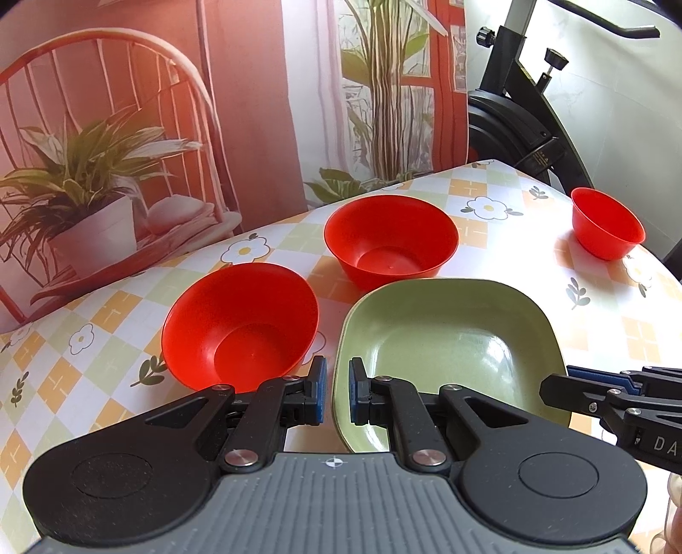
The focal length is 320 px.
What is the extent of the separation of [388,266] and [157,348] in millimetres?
243

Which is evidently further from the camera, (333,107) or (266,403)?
(333,107)

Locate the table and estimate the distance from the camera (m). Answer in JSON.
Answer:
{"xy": [597, 341], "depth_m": 0.227}

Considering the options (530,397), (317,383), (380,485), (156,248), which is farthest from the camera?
(156,248)

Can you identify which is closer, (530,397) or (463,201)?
(530,397)

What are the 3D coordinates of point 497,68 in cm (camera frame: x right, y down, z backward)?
(38.2, -51.4, -54.1)

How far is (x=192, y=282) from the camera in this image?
13.02 inches

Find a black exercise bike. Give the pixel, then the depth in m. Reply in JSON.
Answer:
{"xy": [512, 128], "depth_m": 0.596}

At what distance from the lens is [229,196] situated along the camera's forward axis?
1.540 feet

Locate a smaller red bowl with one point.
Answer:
[608, 224]

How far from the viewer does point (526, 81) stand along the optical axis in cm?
50.6

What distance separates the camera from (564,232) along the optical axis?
0.341 meters

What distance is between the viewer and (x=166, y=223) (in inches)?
16.88

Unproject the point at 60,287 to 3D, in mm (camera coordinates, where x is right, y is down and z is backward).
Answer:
(-430, -1, -363)

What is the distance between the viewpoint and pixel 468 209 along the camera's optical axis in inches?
15.12

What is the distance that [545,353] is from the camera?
0.565 ft

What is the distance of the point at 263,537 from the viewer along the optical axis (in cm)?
3.8

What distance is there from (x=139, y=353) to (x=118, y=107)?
29.8 centimetres

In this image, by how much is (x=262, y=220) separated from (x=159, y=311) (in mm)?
269

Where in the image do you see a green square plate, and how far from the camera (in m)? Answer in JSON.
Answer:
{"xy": [448, 341], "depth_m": 0.205}

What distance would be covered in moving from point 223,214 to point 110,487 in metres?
0.483
